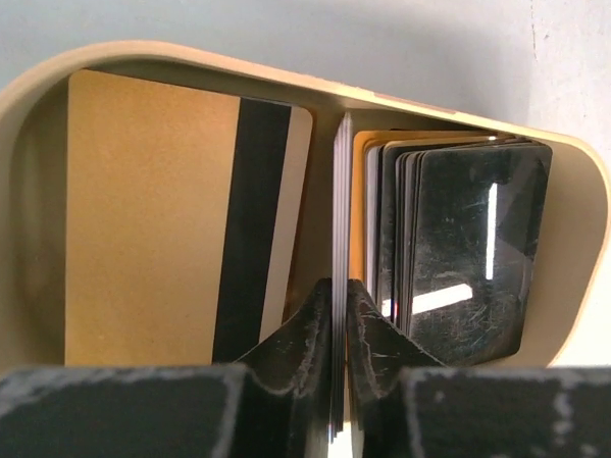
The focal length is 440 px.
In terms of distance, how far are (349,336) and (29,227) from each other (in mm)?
91

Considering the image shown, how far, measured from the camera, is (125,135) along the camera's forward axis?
10.0 centimetres

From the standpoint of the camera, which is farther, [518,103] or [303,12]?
[518,103]

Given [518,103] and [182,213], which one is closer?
[182,213]

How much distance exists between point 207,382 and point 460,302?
5.34 inches

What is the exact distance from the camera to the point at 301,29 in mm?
139

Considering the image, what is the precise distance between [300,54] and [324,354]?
0.098 m

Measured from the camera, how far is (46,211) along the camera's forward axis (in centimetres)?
12.2

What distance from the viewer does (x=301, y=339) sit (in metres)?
0.092

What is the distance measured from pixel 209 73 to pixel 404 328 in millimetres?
99

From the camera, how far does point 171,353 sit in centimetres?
12.0

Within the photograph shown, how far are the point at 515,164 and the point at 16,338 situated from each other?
15.3cm

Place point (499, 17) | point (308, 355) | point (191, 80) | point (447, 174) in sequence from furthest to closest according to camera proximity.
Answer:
1. point (499, 17)
2. point (447, 174)
3. point (191, 80)
4. point (308, 355)

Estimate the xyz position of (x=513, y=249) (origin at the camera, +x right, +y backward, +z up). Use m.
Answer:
(0.076, -0.154, -0.007)

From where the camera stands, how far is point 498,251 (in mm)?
152

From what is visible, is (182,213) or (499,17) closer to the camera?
(182,213)

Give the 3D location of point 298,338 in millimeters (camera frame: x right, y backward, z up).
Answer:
(-1, -93, -23)

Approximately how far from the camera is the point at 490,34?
160 millimetres

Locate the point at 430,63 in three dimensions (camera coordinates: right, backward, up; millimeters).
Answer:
(46, -156, 60)

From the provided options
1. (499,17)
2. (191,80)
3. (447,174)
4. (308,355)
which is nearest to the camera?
(308,355)

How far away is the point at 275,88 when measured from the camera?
114 millimetres

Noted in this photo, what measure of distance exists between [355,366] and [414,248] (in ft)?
0.231

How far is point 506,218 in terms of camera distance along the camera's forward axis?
14.9 centimetres
